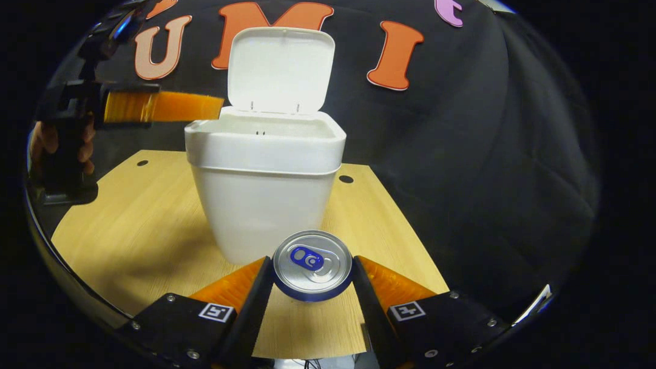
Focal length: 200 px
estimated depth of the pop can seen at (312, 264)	12.4 centimeters
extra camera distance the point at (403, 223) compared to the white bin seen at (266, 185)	31.1 centimeters
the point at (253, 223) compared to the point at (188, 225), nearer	the point at (253, 223)
